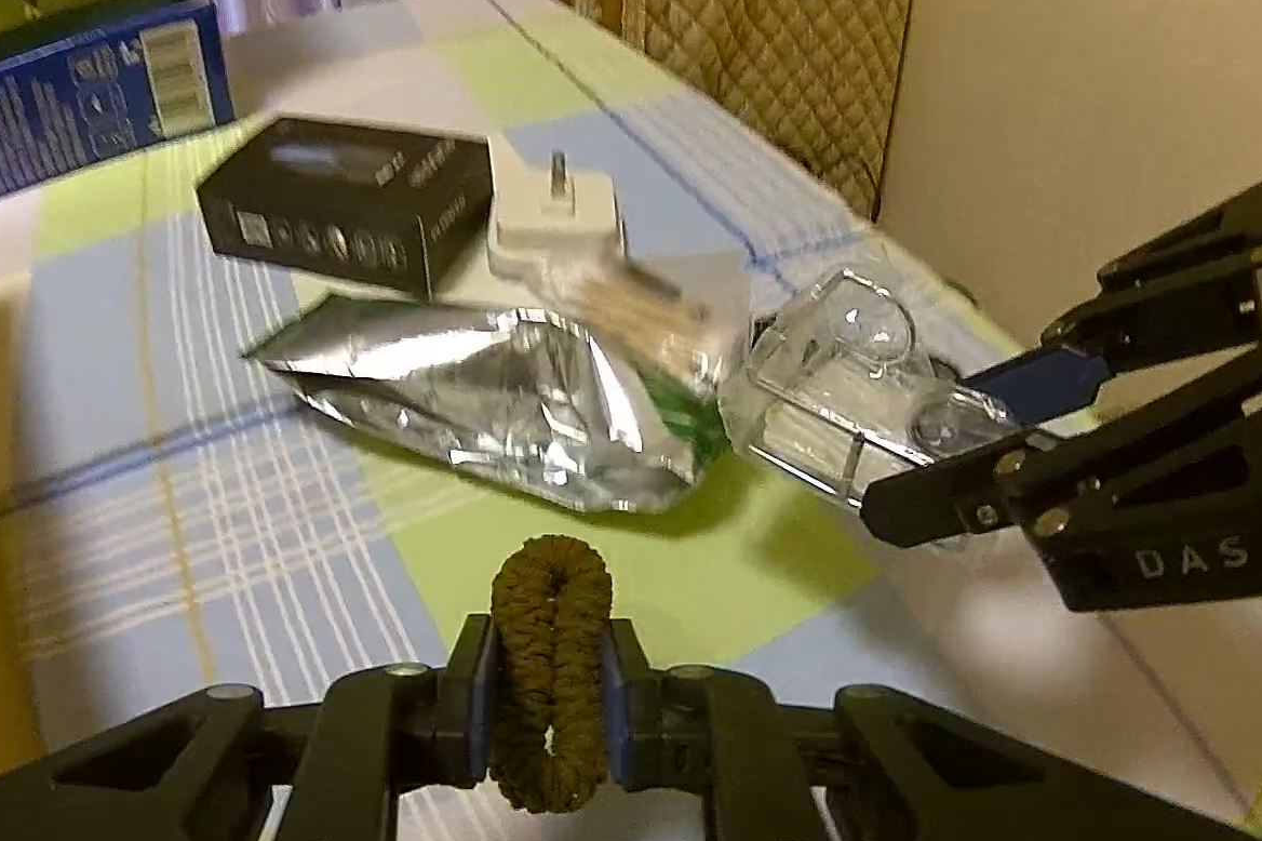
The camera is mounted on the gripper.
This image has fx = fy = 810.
[request] If the wrist turned the camera away from the blue box located at (146,79), would it be turning right or left?
[reply] right
[request] Where should a robot be, right or left of the black box located at (350,201), to pull it away from the side edge of the picture it's nearest?
[reply] right
[request] If the photo were mistakenly rotated 180 degrees and then flipped top-to-bottom, which side of centre would the black box located at (350,201) be on, left or right?
[reply] right
